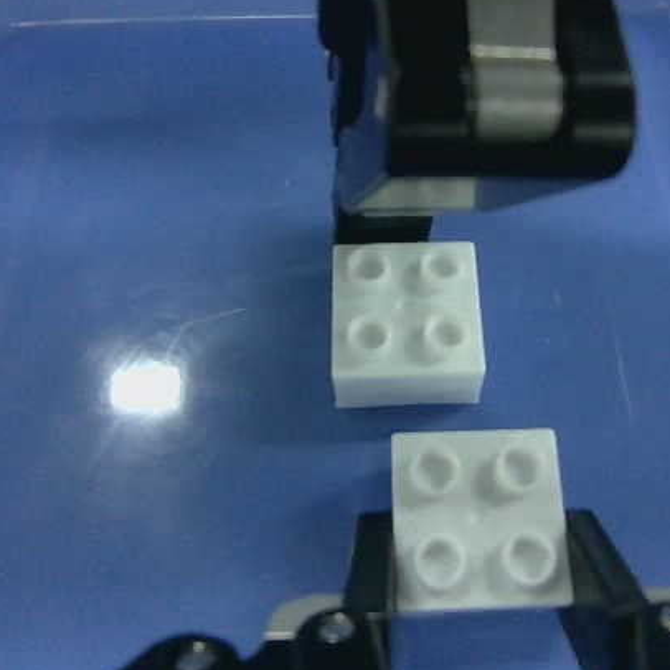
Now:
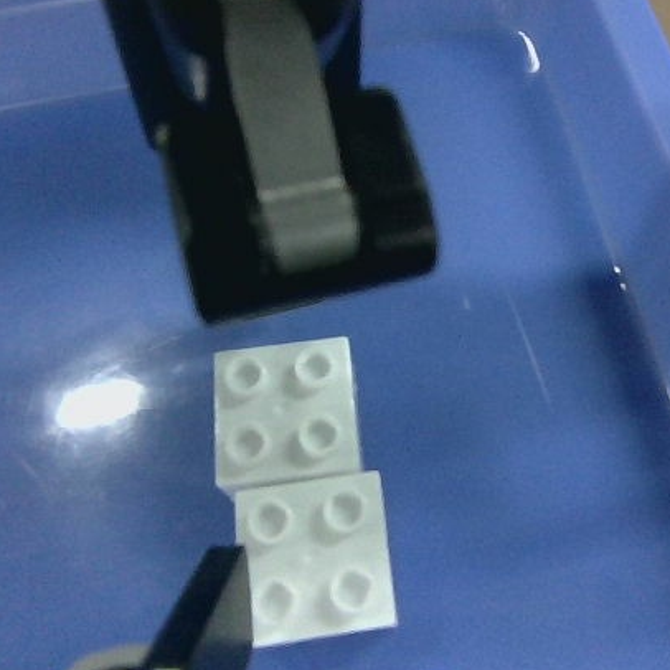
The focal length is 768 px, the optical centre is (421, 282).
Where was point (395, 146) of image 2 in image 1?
moved
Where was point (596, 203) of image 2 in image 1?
out of view
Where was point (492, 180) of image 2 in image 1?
[651, 149]
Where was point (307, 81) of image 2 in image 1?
moved
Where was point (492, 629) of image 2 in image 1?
hidden
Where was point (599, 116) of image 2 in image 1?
out of view
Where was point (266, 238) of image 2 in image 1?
moved
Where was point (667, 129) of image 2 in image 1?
out of view
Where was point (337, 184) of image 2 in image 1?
moved
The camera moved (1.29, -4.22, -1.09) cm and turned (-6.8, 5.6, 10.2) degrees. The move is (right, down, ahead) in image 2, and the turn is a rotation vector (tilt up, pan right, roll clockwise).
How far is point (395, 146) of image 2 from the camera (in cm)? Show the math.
Same point in image 1: it moved, so can't triangulate
Depth by eye: about 11.2 cm
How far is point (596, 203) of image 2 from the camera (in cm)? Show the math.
Same point in image 1: out of view, so can't triangulate
Depth by eye: about 22.2 cm
